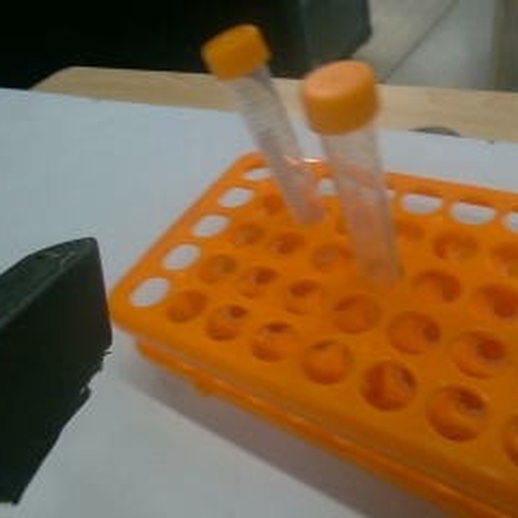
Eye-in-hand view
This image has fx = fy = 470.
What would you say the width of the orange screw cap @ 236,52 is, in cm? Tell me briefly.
That'd be about 2.1 centimeters.
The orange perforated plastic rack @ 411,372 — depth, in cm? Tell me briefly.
The camera is 15.4 centimeters from the orange perforated plastic rack @ 411,372.
